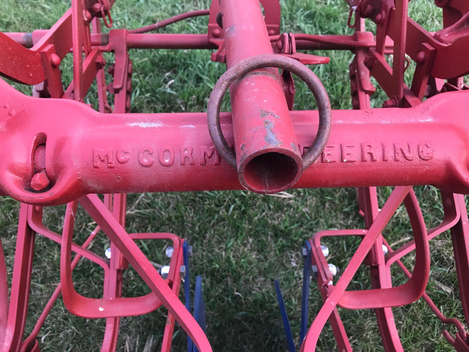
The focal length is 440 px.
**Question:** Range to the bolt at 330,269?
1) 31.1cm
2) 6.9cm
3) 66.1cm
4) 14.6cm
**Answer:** 3) 66.1cm

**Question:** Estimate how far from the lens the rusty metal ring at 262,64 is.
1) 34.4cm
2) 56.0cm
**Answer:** 1) 34.4cm

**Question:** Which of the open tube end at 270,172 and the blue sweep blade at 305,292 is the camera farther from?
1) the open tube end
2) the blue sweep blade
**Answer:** 2) the blue sweep blade

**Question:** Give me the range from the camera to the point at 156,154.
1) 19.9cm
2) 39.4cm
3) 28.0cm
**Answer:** 2) 39.4cm

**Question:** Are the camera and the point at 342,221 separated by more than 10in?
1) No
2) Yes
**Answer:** 2) Yes

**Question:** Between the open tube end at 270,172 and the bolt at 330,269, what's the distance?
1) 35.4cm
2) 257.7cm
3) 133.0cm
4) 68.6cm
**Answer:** 1) 35.4cm

